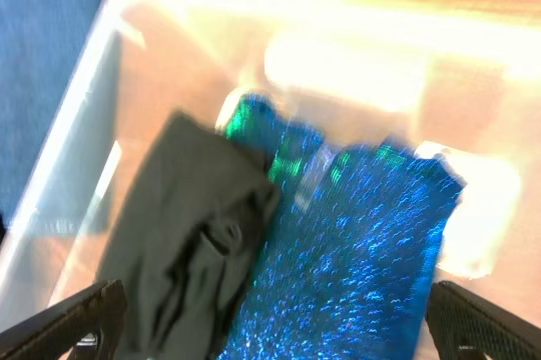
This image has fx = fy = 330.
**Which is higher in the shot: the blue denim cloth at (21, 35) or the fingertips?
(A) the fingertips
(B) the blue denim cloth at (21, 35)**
B

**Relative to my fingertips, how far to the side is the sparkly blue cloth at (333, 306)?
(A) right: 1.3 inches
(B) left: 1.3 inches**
A

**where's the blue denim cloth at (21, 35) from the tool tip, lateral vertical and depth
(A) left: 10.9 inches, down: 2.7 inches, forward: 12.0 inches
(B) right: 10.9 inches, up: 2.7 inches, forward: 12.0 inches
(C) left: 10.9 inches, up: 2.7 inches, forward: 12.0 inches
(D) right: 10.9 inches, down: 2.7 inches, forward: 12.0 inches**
C

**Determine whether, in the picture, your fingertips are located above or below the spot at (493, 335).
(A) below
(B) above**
B

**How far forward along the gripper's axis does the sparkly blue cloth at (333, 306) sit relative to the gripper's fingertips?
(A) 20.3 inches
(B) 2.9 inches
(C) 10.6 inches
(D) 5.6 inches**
B

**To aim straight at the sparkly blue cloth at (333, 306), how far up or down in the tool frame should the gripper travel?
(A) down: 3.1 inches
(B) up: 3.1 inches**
A

